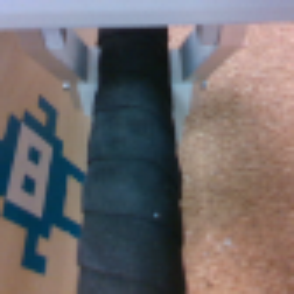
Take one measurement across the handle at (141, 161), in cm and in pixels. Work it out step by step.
True size ≈ 2.8 cm
Opposite edges: (89, 161), (176, 161)
Size in the image = 176 − 89 = 87 px
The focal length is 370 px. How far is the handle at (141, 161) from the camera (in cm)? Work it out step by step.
Depth = focal length × true size / size in the image = 370 × 2.8 / 87 = 11.9 cm
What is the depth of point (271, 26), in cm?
32.1
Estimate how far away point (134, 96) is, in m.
0.126
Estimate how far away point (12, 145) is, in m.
0.136
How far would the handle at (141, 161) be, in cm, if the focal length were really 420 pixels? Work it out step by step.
Depth = focal length × true size / size in the image = 420 × 2.8 / 87 = 13.5 cm
